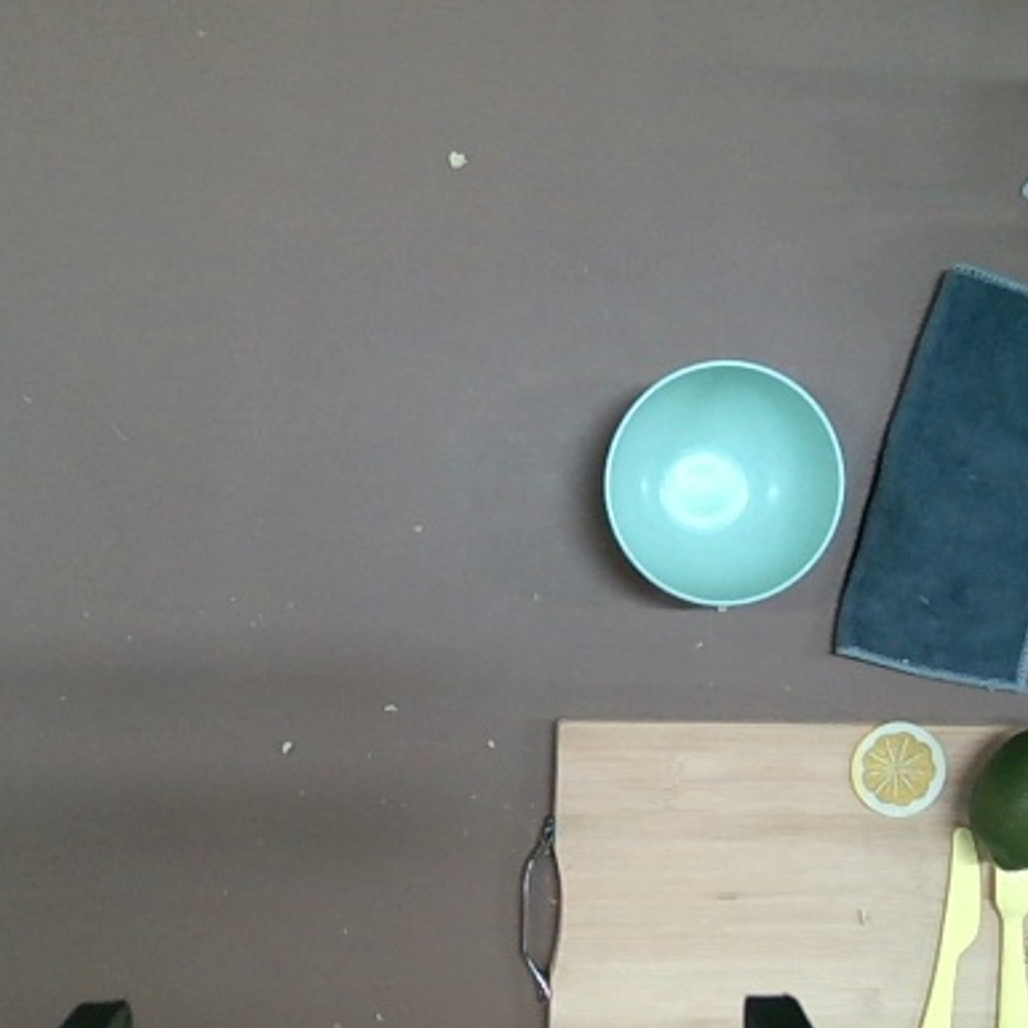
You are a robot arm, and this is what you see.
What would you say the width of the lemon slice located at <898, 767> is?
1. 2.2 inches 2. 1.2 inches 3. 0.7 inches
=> 1. 2.2 inches
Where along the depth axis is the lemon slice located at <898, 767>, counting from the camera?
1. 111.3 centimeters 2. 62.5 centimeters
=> 2. 62.5 centimeters
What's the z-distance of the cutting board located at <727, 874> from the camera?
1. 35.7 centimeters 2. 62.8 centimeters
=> 2. 62.8 centimeters
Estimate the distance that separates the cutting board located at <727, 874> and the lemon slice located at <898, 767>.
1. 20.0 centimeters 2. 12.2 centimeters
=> 2. 12.2 centimeters
